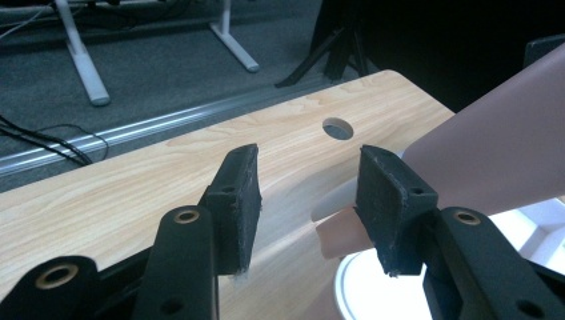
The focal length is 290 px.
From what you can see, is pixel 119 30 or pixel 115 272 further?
pixel 119 30

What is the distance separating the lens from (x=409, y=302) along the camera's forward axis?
184 millimetres

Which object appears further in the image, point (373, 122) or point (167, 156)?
point (373, 122)

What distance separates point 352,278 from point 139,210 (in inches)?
9.22

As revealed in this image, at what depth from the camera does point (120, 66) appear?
1412 millimetres

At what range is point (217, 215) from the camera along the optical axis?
76 mm

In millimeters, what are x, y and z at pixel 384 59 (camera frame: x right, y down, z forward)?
(468, -465, 1327)

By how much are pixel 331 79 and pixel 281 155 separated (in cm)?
137.5

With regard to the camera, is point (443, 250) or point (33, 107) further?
point (33, 107)

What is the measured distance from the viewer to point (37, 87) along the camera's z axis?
1.216m

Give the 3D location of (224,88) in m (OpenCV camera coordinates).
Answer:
(-0.291, -0.359, 1.448)

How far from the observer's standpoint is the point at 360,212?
4.22 inches

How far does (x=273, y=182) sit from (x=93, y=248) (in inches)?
7.73

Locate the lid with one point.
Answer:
[381,287]

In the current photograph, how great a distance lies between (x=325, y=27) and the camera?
59.07 inches

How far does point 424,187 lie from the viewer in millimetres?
77

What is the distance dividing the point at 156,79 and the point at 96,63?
0.299m

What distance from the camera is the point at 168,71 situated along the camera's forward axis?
1.459m
